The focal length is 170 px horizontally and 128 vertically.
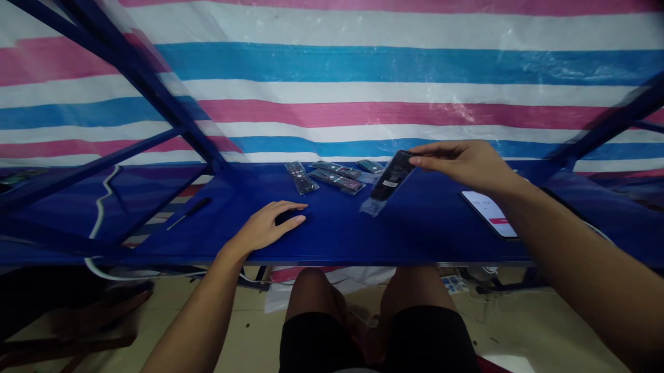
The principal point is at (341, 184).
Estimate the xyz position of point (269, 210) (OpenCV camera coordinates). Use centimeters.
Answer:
(-14.3, 6.8, 33.0)

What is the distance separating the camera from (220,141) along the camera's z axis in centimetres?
51.7

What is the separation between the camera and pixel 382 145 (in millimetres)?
527

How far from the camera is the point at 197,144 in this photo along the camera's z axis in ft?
1.659

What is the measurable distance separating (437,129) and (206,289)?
71.0 cm

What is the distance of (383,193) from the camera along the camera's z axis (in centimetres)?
34.0

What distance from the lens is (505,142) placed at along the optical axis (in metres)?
0.541

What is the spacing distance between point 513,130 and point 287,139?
26.96 inches

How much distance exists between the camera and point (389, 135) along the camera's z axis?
51.5 centimetres

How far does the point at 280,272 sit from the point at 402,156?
3.914 feet

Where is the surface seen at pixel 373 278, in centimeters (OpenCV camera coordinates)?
(18.3, 70.8, 94.0)

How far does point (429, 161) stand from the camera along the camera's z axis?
0.243 meters

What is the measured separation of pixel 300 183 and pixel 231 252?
0.245 metres

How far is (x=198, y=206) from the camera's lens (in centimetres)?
41.8

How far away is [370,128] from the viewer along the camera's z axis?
0.488 meters

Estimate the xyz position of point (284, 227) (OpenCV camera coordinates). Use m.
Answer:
(-0.101, 0.101, 0.295)

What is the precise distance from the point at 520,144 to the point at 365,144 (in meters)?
0.504

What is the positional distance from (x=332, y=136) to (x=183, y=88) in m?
0.387
